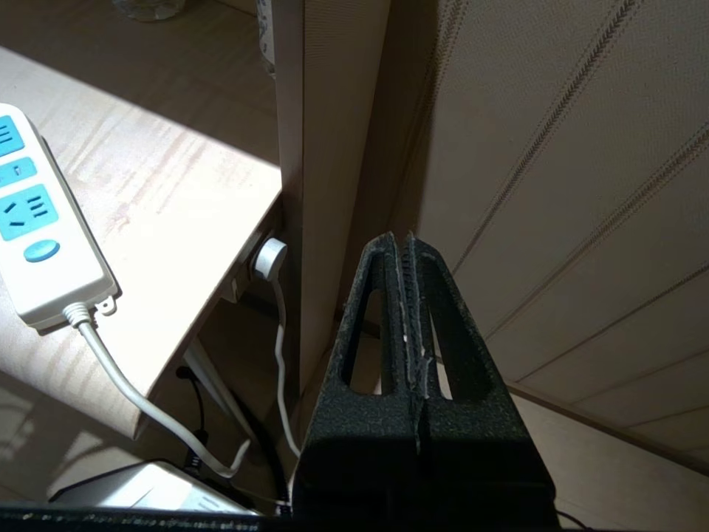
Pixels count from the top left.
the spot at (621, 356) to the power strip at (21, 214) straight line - 89.3 cm.
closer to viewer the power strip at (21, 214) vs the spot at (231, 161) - The power strip at (21, 214).
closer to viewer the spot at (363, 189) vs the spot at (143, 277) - The spot at (143, 277).
